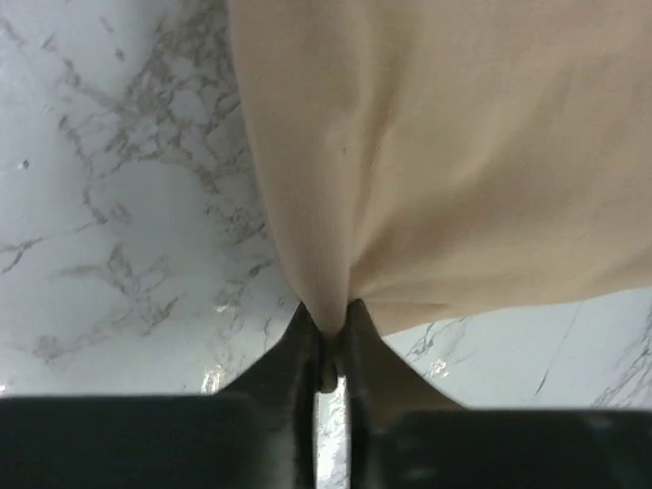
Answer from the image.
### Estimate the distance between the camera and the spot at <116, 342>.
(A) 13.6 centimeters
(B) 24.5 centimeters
A

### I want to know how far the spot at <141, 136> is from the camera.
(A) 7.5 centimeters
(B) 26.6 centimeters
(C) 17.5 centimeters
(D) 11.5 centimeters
D

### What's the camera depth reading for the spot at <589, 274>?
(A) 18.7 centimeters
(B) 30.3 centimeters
A

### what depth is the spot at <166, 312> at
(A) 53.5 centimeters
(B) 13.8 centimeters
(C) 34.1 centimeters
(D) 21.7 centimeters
B

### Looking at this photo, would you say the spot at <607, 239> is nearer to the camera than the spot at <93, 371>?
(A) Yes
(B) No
B

